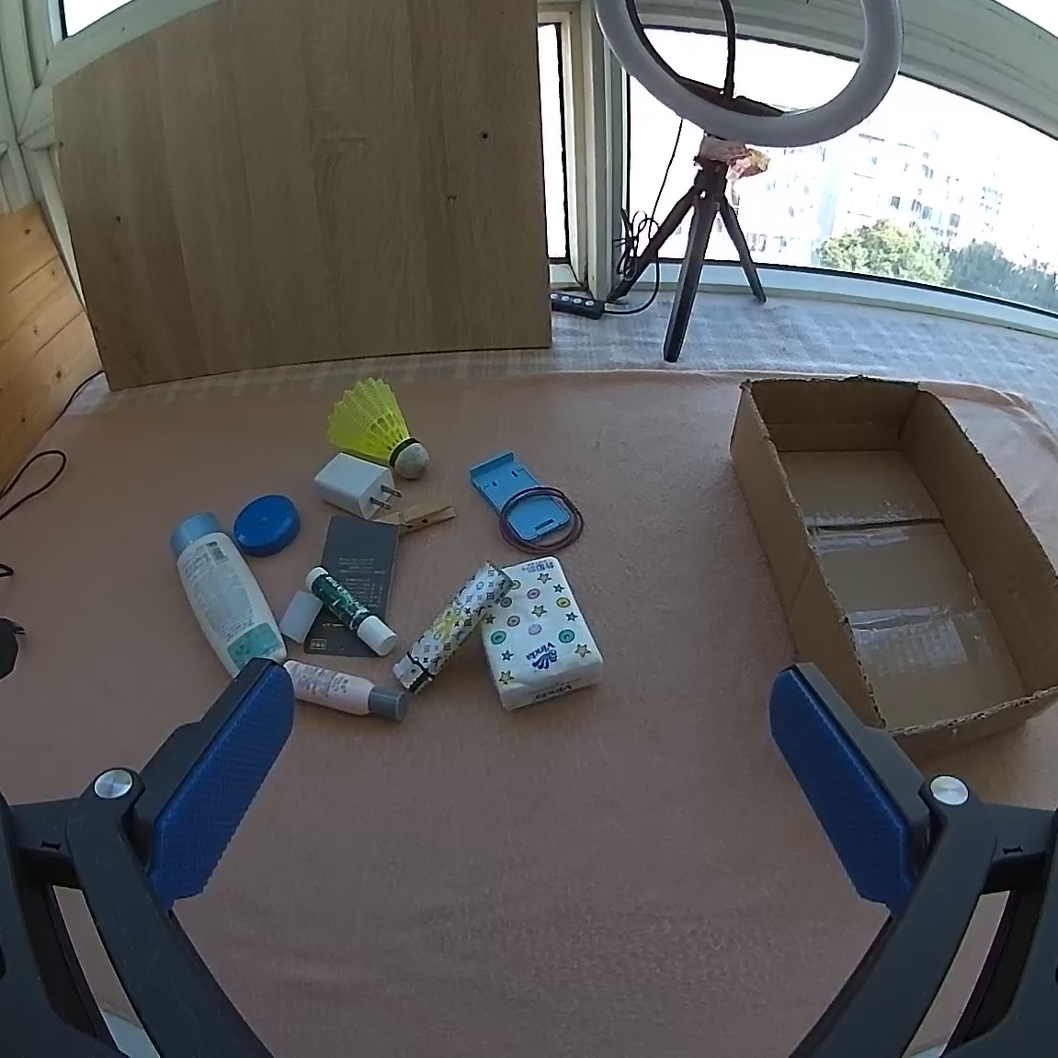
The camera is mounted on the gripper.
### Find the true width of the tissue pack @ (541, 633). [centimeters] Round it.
My estimate is 5 centimeters.

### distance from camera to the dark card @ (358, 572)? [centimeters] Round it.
It's roughly 34 centimeters from the lens.

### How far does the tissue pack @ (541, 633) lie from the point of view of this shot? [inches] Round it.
Close to 11 inches.

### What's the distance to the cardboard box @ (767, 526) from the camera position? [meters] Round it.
The cardboard box @ (767, 526) sits about 0.33 meters away.

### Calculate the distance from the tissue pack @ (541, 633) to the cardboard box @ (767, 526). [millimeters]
Around 158 millimeters, point to point.

